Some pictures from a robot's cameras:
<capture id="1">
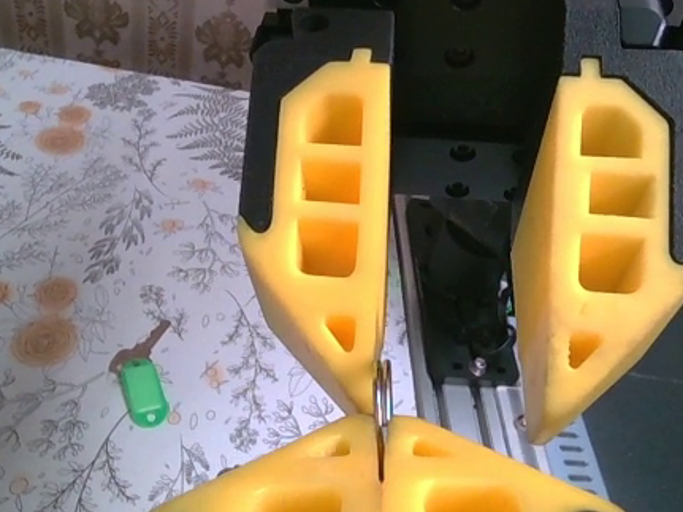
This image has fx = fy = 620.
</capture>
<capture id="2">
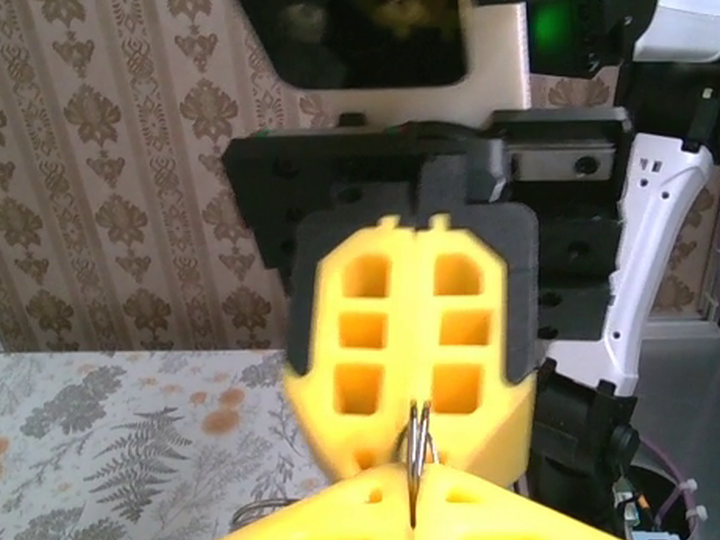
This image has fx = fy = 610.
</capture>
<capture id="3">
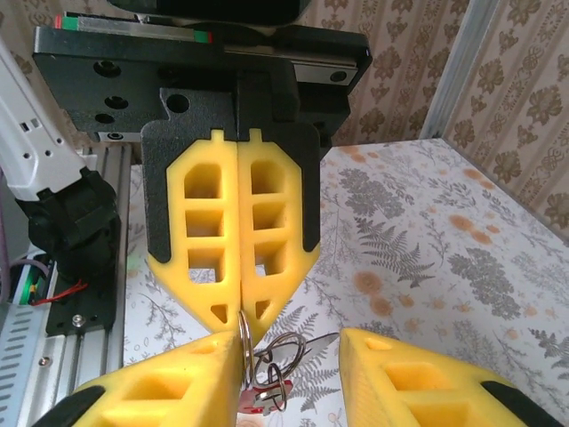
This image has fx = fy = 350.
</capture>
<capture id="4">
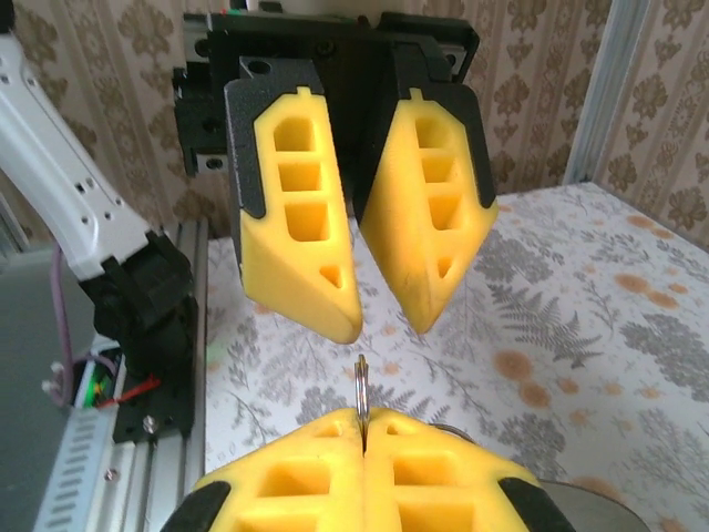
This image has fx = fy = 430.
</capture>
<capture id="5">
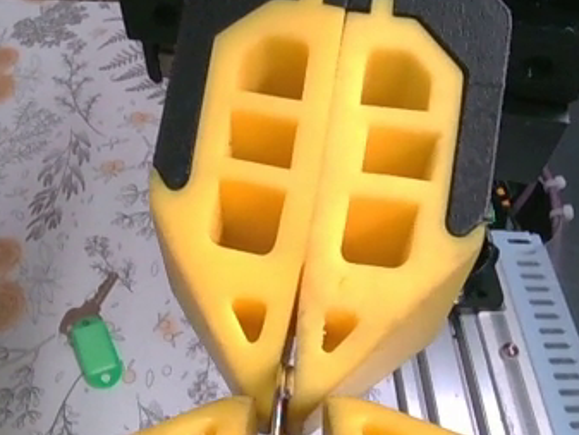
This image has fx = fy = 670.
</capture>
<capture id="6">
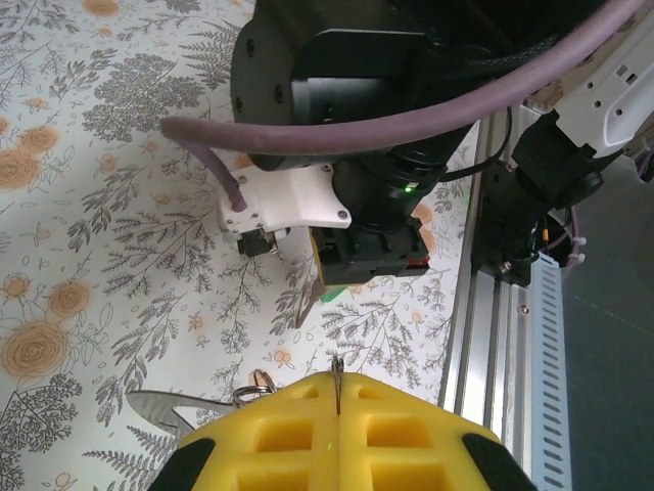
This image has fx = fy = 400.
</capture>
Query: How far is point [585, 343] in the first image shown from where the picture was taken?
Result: approximately 4.0 in
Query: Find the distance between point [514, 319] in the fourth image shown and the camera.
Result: approximately 20.5 in
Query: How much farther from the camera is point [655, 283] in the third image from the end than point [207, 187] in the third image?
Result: 18.2 in
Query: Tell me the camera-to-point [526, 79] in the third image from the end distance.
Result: approximately 29.3 in
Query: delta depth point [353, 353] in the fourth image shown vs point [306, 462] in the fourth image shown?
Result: approximately 16.3 in
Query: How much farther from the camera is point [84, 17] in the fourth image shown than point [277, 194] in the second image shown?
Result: 15.1 in
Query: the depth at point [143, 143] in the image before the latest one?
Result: approximately 21.0 in
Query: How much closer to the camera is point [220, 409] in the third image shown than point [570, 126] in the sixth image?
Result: 12.0 in
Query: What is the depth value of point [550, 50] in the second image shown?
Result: approximately 9.4 in
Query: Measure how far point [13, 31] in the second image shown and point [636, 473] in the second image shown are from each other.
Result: approximately 31.8 in
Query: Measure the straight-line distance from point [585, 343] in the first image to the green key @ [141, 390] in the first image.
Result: approximately 13.9 in
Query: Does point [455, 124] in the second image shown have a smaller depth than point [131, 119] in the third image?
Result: no
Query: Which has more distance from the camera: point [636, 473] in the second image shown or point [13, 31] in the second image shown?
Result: point [13, 31] in the second image shown
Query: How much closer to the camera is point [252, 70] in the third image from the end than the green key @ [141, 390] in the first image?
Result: 11.1 in
